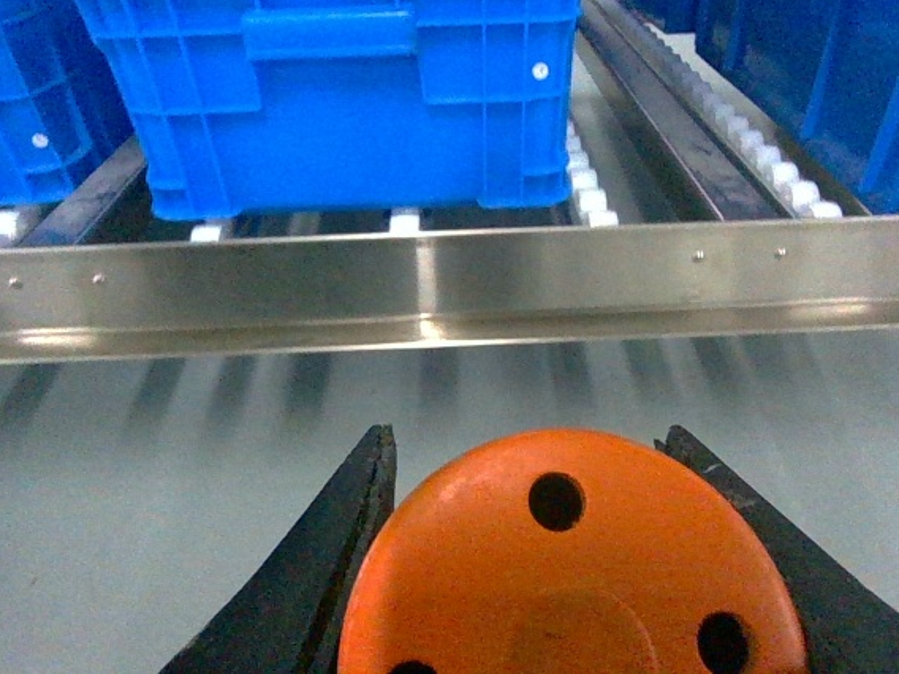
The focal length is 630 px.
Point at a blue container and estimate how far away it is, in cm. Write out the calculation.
Position in the image: (306, 60)
Endpoints: (116, 71), (570, 54)
Apparent size = √((570 - 116)² + (71 - 54)²) = 454 px
Real size ≈ 29.9 cm
Distance = focal length × real size / apparent size = 630 × 29.9 / 454 = 41.5 cm
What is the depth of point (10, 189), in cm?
50.1
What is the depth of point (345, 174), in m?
0.459
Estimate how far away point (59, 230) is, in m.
0.440
